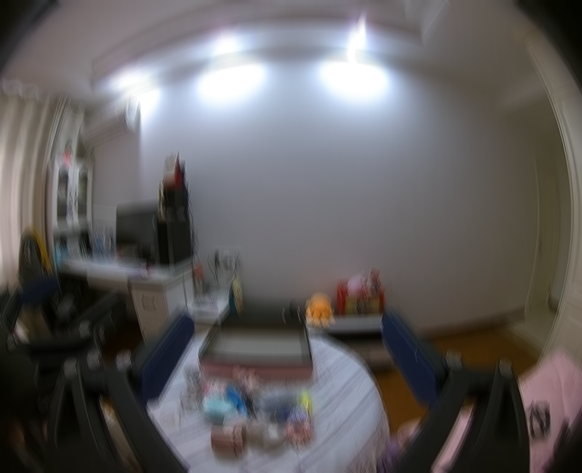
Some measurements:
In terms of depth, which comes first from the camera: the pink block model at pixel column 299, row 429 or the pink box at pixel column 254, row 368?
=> The pink block model is the nearer one.
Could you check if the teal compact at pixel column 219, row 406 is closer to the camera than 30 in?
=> Yes
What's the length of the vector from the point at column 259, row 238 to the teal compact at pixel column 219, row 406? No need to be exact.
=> I'd say 54 in.
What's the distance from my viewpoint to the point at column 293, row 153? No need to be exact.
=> Close to 62 in.
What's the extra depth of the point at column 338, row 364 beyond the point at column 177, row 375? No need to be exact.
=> That's about 3 in.
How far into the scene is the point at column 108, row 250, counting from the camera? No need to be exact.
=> It's about 69 in away.
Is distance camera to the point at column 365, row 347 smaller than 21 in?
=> No
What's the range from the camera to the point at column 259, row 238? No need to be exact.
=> It's 66 in away.
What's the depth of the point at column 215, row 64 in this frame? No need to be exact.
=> Roughly 58 in from the viewpoint.
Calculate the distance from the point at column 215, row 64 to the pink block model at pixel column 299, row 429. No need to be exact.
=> My estimate is 96 in.
